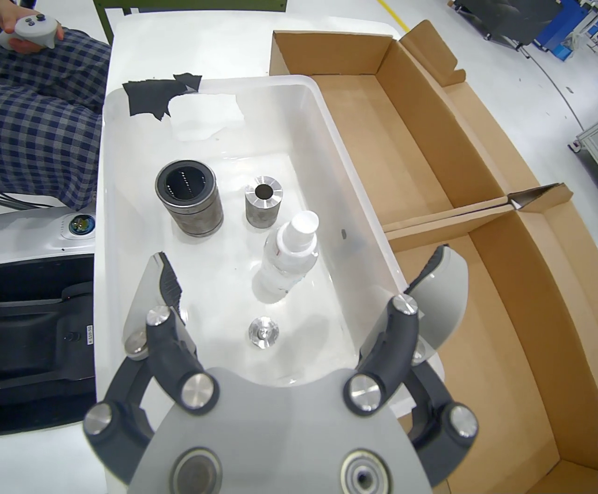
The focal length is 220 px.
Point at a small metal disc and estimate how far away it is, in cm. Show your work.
Location: (262, 331)
Endpoints: (252, 321), (274, 343)
Size in the image = √((274 − 252)² + (343 − 321)²) = 31 px
Physical size ≈ 3.1 cm
Distance = focal length × physical size ÷ size in the image = 220 × 3.1 ÷ 31 = 22.0 cm
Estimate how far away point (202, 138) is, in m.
0.253
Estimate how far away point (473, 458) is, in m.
0.202
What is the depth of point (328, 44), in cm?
33.0
